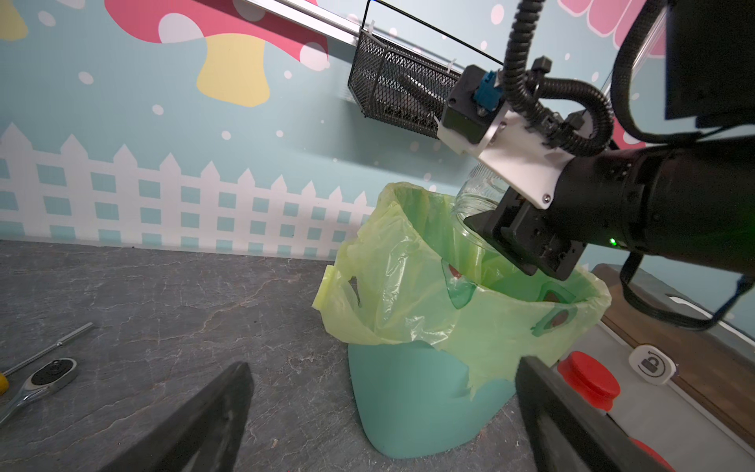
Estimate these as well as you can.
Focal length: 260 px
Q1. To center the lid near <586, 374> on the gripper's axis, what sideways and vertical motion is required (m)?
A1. 0.284 m right and 0.246 m down.

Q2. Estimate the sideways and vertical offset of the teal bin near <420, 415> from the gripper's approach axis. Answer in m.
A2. 0.040 m right and 0.191 m down.

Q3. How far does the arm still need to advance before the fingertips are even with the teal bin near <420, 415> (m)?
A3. 0.096 m.

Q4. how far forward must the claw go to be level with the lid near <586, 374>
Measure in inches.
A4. 7.0 in.

